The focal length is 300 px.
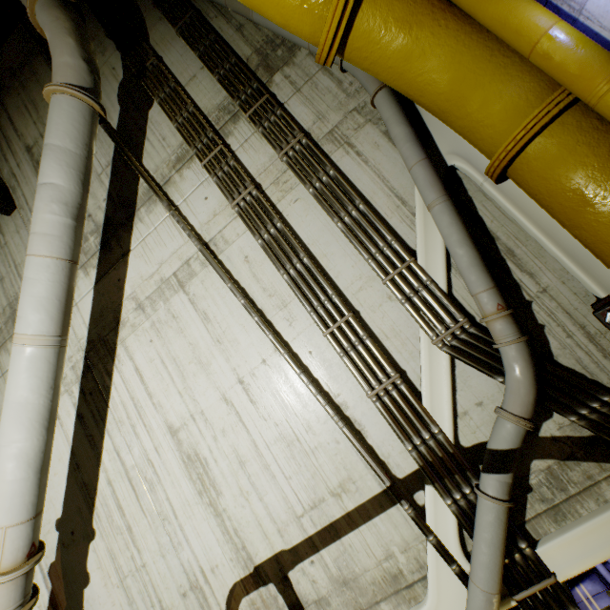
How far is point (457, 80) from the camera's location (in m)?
2.66

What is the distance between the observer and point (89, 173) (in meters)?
3.90

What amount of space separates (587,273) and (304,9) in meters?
3.53

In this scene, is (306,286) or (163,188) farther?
(163,188)

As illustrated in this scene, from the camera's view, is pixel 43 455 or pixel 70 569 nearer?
pixel 43 455

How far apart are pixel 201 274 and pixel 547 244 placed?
411 cm

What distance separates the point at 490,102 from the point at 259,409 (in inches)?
156

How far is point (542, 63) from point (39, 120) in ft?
25.7

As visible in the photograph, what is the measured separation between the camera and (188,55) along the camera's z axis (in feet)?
15.9

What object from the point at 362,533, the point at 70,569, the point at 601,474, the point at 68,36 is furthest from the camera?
the point at 70,569

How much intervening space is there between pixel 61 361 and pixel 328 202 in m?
3.81

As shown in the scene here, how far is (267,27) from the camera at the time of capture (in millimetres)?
4027

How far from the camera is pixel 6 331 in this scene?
5461mm

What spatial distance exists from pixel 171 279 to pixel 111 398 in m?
2.02

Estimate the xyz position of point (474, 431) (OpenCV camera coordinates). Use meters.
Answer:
(1.75, 1.31, 3.16)

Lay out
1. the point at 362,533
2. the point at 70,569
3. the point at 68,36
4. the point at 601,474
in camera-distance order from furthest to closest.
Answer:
the point at 70,569 > the point at 68,36 > the point at 362,533 > the point at 601,474

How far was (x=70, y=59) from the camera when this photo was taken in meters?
3.72

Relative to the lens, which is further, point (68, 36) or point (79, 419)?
point (79, 419)

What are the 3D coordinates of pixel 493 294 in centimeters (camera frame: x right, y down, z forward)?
(179, -9, 289)

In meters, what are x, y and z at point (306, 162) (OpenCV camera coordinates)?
(0.02, -1.83, 3.92)

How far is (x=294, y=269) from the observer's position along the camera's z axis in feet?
12.5

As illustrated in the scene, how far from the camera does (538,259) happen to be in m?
3.14

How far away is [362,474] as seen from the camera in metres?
3.44
